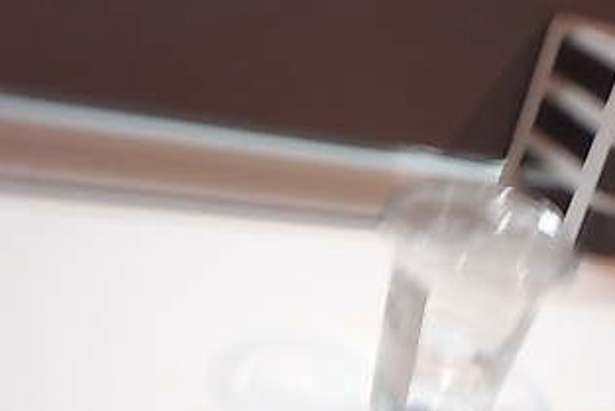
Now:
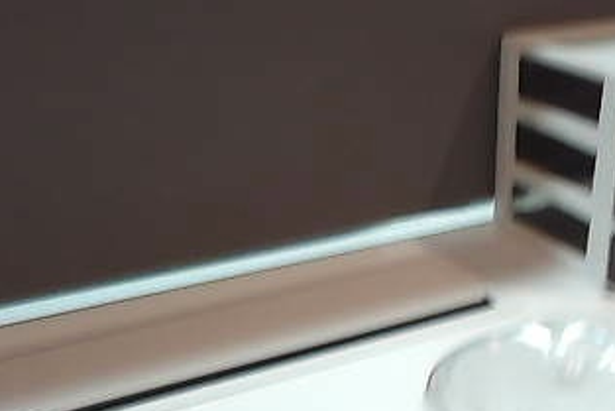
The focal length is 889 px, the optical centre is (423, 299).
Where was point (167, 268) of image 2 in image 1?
[214, 119]
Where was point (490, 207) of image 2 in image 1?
[499, 167]
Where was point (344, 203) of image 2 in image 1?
[377, 117]
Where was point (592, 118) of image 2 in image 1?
[602, 102]
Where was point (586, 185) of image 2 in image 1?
[581, 159]
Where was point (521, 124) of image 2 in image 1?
[546, 100]
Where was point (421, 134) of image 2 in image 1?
[459, 81]
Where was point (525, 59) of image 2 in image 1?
[565, 43]
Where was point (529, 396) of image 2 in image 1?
[460, 230]
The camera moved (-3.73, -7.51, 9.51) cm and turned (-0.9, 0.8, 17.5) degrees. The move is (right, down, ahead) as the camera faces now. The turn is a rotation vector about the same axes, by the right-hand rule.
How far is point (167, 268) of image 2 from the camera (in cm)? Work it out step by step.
In image 1: (214, 119)
Lens distortion: small
With the camera's turn undone = (214, 119) rotated by (0.9, -0.8, -17.5) degrees = (154, 178)
Parallax in y = 178 - 268 = -90 px
Pixels from centre = 178 - 299 = -121 px
Depth = (focal length × move down - pixels from centre × move ahead) / parallax = (889 × (-7.51) - (-121) × 9.51) / (-90) = (-6676.39 - (-1150.71)) / (-90) = -5525.68 / (-90) = 61.4 cm
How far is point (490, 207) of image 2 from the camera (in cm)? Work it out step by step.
In image 1: (499, 167)
Lens distortion: small
With the camera's turn undone = (499, 167) rotated by (0.9, -0.8, -17.5) degrees = (441, 138)
Parallax in y = 138 - 207 = -69 px
Pixels from centre = 138 - 299 = -161 px
Depth = (focal length × move down - pixels from centre × move ahead) / parallax = (889 × (-7.51) - (-161) × 9.51) / (-69) = (-6676.39 - (-1531.11)) / (-69) = -5145.28 / (-69) = 74.6 cm
